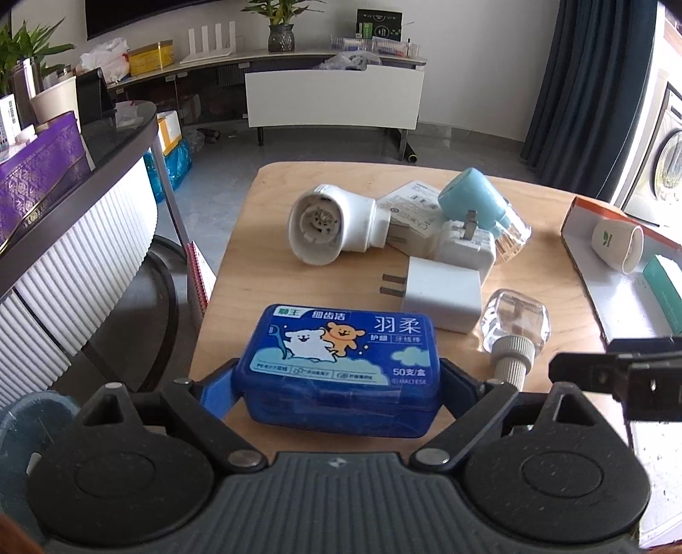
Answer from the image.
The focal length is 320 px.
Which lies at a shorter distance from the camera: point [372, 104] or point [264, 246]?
point [264, 246]
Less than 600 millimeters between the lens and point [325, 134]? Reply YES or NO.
NO
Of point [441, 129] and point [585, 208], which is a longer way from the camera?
point [441, 129]
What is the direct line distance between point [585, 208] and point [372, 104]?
893 millimeters
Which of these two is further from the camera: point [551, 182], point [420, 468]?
point [551, 182]
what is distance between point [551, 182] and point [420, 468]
1550 millimeters
